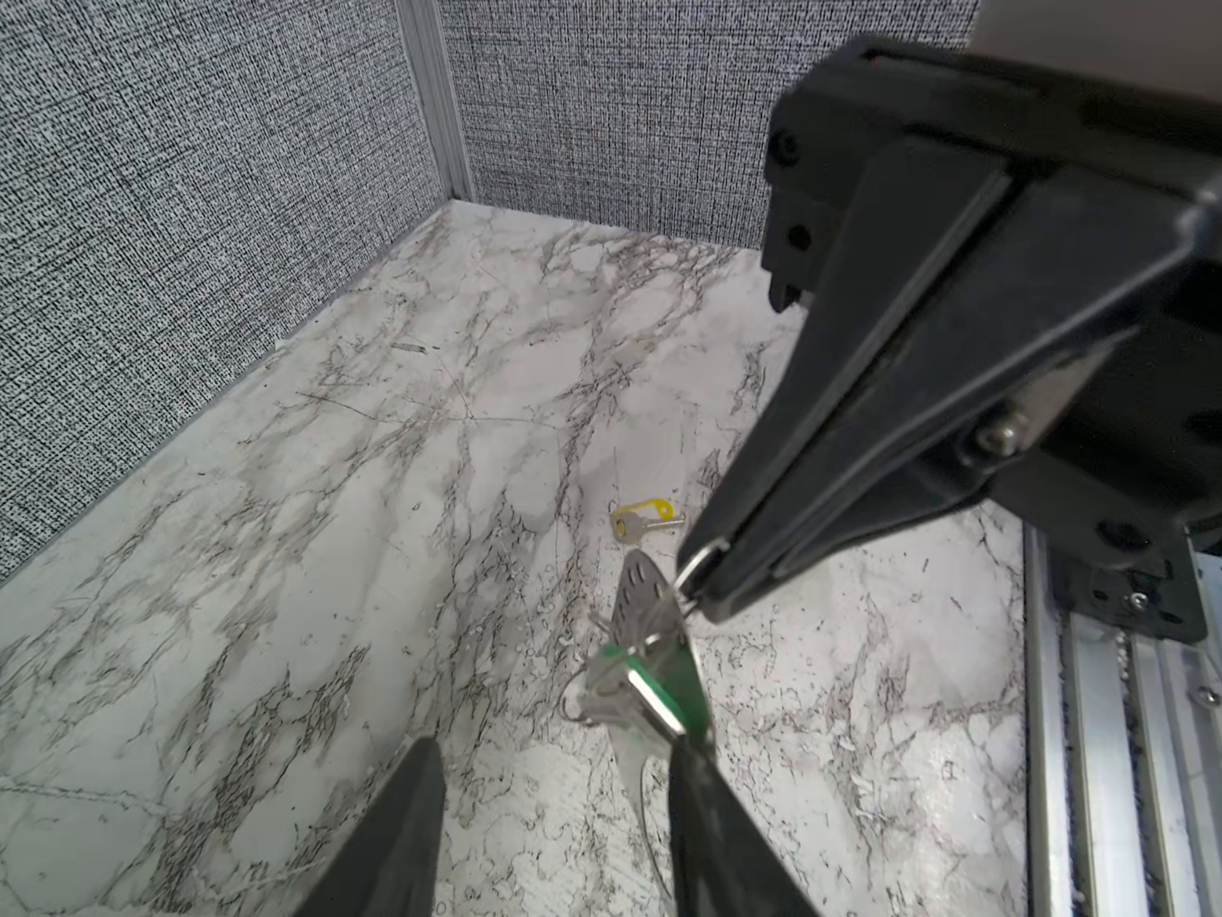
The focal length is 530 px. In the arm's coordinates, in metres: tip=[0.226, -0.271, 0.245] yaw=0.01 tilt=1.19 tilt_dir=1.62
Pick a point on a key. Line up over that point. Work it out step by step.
Key: pixel (629, 524)
Spot straight below the gripper: (593, 896)
Error right in the image ≈ 0.043 m
Error up in the image ≈ 0.212 m
Image right, in the arm's axes = (cos(yaw), sin(yaw)) = (cos(0.01), sin(0.01)) = (1.000, 0.010)
Image up, in the arm's axes = (-sin(yaw), cos(yaw)) = (-0.010, 1.000)
Move = error right × image right + error up × image up = 0.043 × (1.000, 0.010) + 0.212 × (-0.010, 1.000) = (0.041, 0.212) m
Goal = tip + move = (0.226, -0.271) + (0.041, 0.212) = (0.267, -0.059) m
Distance to move = √(0.041² + 0.212²) = 0.216 m
Lined up already (within 0.02 m)? 0.216 ≥ 0.02, so no
